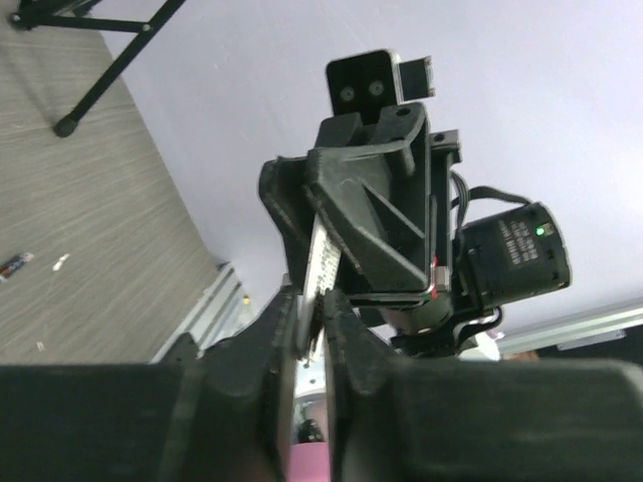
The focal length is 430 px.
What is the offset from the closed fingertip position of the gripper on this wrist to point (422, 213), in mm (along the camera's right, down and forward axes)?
(50, -31, 44)

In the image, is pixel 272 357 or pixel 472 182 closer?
pixel 272 357

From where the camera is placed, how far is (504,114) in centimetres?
64.1

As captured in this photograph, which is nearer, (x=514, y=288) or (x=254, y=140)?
(x=514, y=288)

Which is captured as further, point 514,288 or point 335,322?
point 514,288

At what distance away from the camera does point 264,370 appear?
0.08m

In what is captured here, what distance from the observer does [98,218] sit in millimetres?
508

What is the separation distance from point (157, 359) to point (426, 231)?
1.462ft

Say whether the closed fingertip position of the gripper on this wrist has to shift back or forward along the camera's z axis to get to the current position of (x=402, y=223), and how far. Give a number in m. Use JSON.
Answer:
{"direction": "forward", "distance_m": 0.029}

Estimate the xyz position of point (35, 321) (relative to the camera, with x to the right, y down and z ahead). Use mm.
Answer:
(-262, 74, 390)

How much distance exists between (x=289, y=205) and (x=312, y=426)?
31.93 inches

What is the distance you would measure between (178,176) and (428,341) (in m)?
0.54

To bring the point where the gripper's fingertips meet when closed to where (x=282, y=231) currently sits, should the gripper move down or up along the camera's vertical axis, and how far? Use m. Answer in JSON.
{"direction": "up", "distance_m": 0.022}

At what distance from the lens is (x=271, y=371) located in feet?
0.25

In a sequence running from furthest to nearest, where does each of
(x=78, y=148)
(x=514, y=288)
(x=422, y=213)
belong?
(x=78, y=148) > (x=514, y=288) > (x=422, y=213)

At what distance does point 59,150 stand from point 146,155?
16.6 centimetres

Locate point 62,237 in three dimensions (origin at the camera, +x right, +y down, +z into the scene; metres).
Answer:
(-0.272, -0.004, 0.449)

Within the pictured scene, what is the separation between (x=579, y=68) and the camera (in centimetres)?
60.8

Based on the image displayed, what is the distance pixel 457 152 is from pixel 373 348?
0.538 feet

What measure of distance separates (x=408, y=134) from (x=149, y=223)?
489mm

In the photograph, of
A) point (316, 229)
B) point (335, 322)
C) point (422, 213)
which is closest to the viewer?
point (335, 322)

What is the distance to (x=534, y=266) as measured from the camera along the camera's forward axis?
0.864ft

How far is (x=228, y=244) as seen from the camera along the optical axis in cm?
76.6

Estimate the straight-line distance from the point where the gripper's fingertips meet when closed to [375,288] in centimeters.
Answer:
4.3

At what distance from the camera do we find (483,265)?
27.8 cm

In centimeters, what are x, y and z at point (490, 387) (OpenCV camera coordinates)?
(1.3, 1.1, 3.4)

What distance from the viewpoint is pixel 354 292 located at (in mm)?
193
